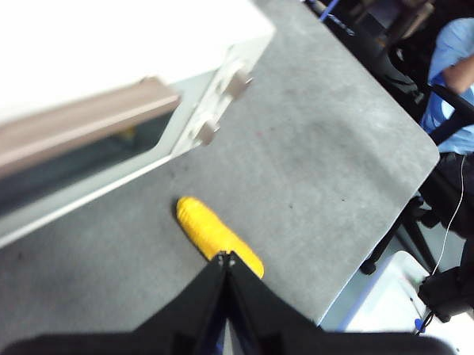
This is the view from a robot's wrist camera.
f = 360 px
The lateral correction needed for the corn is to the left.
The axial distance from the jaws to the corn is 10.1 inches.
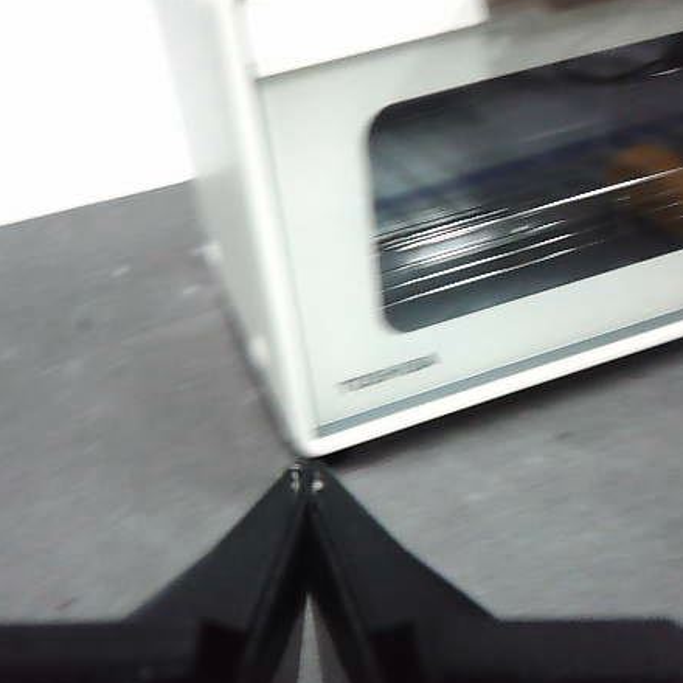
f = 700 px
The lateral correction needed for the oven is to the right.
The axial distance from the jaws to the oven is 6.1 inches.
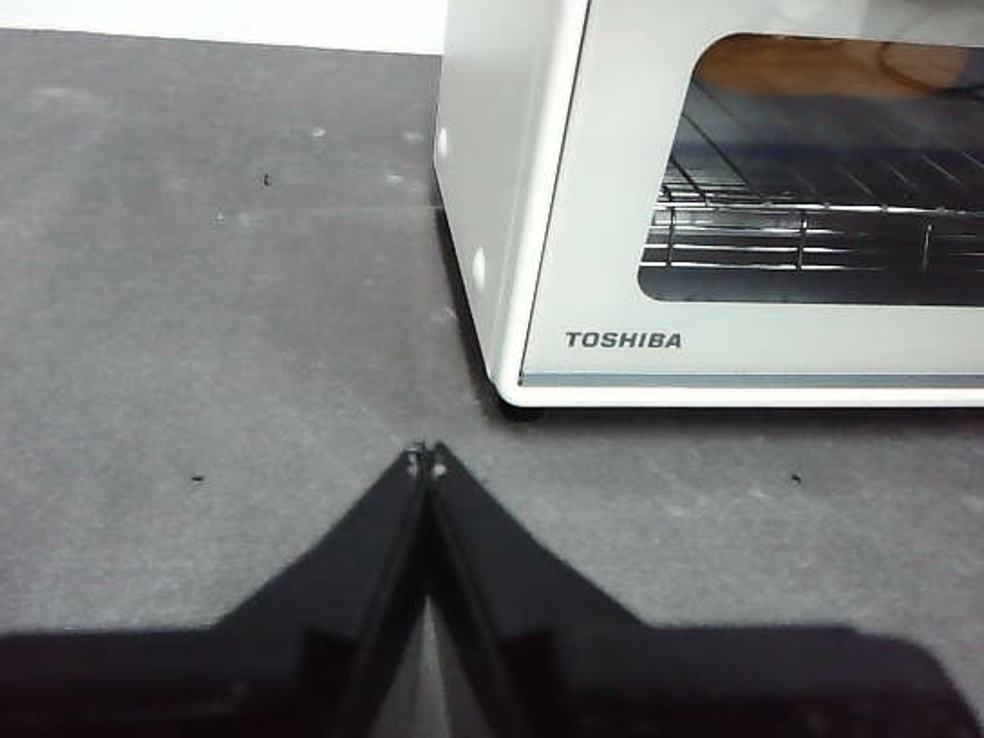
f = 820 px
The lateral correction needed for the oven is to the right.
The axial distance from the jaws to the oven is 5.6 inches.
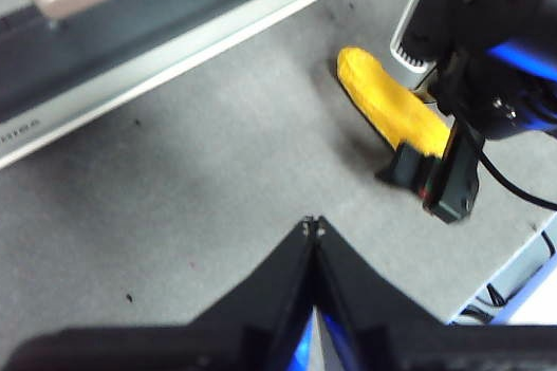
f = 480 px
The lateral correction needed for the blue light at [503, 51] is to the right.
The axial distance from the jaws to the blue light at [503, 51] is 4.3 inches.
